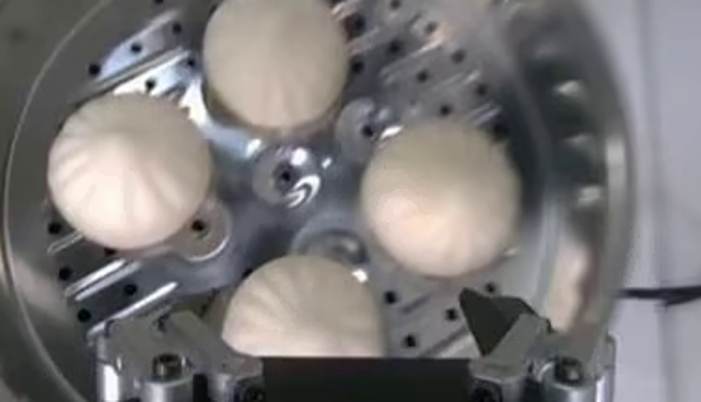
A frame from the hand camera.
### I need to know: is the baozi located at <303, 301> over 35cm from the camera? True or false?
False.

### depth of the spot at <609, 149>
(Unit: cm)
About 26.0cm.

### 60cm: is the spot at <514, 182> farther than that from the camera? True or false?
False.

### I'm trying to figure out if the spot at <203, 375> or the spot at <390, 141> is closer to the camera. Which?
The spot at <203, 375>.

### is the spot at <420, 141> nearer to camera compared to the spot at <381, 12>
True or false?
True.

